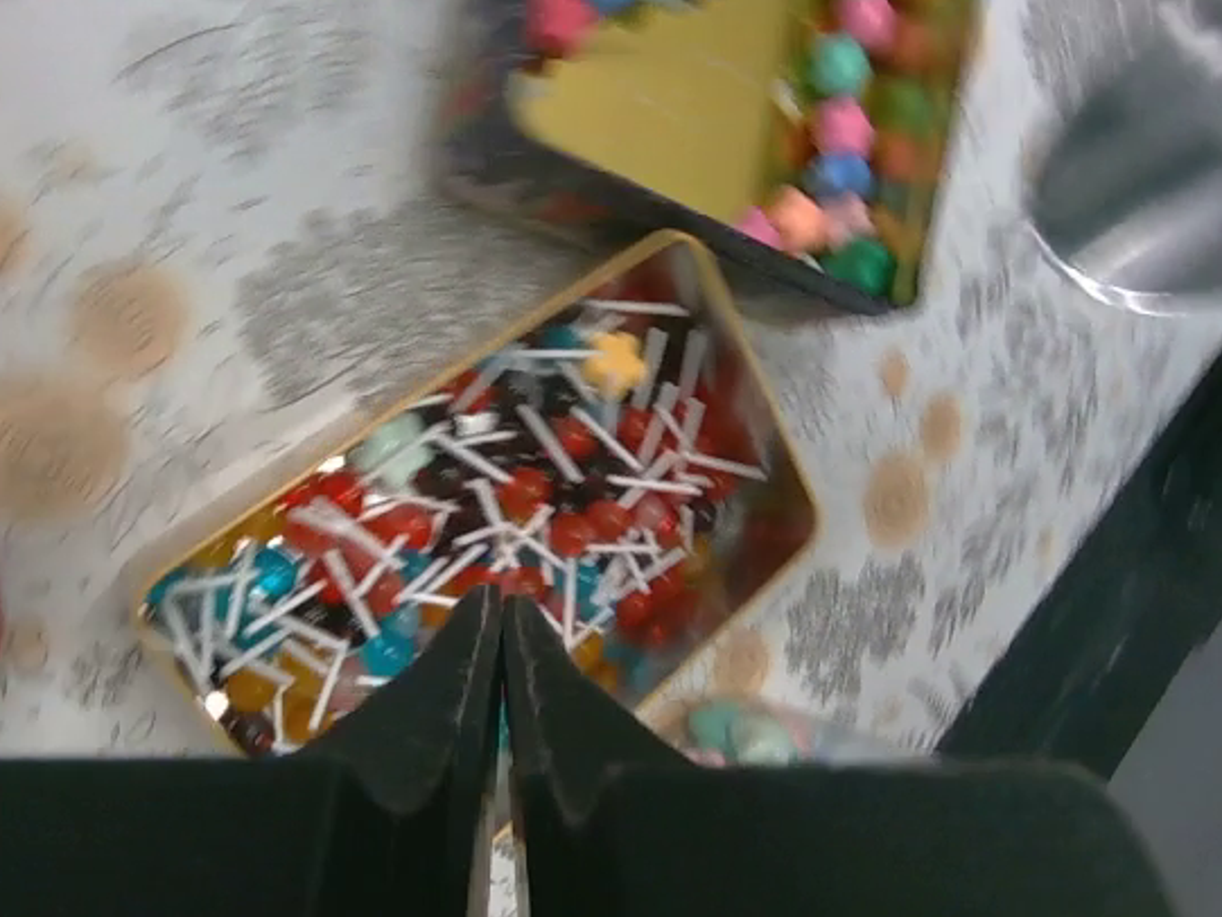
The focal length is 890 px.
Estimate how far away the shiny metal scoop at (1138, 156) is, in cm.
44.3
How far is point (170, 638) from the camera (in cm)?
23.7
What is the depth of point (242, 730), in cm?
24.5
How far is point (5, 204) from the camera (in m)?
0.221
